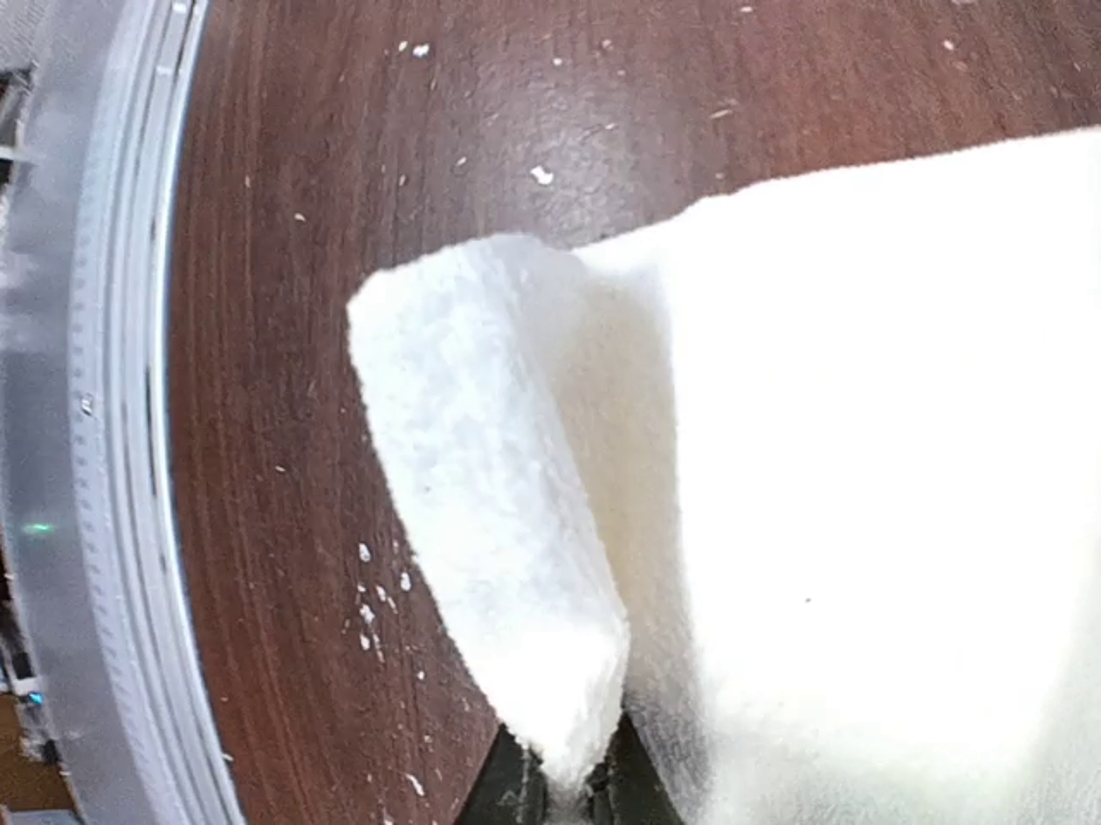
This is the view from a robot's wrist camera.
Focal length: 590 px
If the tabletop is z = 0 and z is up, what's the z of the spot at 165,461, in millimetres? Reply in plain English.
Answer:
Its height is 0 millimetres.
